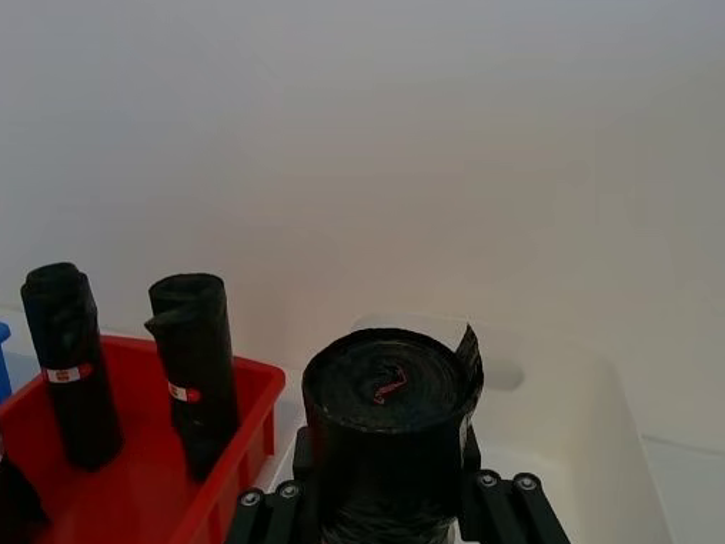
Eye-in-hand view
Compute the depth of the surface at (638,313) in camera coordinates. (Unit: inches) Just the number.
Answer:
17.4
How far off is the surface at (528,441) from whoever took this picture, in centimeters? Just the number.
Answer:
44.5
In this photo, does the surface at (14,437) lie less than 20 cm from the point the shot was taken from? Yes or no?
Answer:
no
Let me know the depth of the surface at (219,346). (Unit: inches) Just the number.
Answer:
14.6
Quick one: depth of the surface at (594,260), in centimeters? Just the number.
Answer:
43.3
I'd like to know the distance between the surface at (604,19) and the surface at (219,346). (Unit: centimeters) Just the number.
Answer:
33.3
